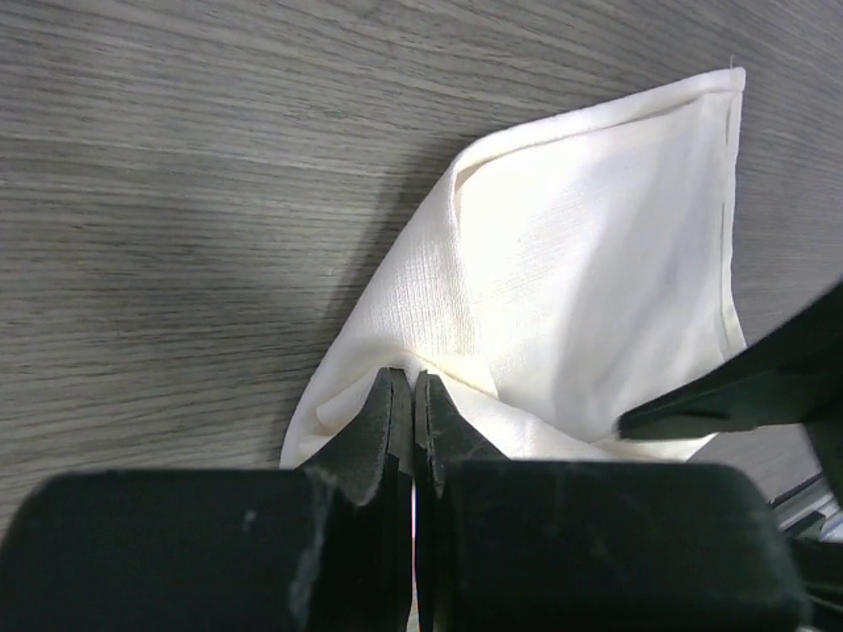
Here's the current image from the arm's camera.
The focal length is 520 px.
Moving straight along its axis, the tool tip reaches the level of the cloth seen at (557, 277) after 5.8 centimetres.
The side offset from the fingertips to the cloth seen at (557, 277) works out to 5.6 centimetres to the right.
